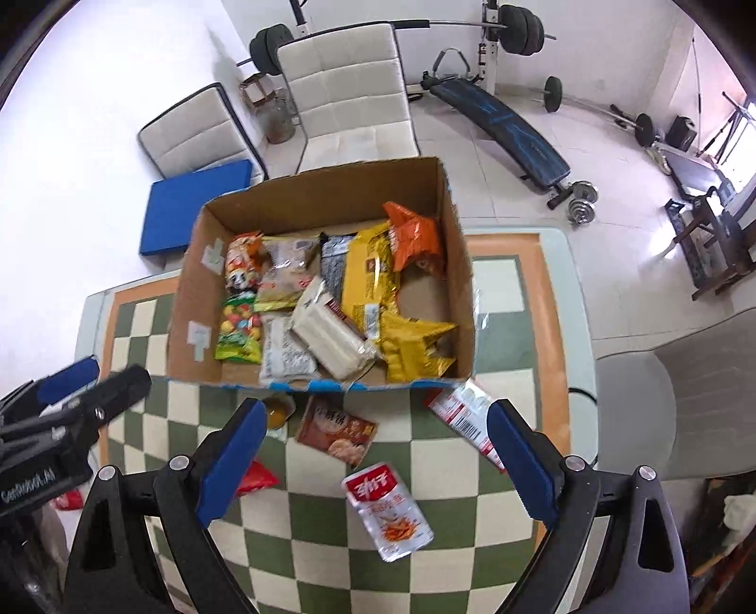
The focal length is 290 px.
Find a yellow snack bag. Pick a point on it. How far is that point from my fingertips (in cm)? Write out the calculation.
Where the fingertips would meet: at (379, 401), depth ~ 12.9 cm
Yellow snack bag: at (371, 282), depth ~ 31.8 cm
Forward = object depth - fingertip depth = 31.8 - 12.9 = 18.9 cm
Right of the fingertips ~ -0.7 cm
Down from the fingertips ~ -7.8 cm
Distance = sqrt(forward**2 + right**2 + down**2) = sqrt(18.9**2 + (-0.7)**2 + (-7.8)**2) = 20.5 cm
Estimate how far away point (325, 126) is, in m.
0.87
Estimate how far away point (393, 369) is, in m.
0.30
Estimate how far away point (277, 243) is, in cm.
35.1
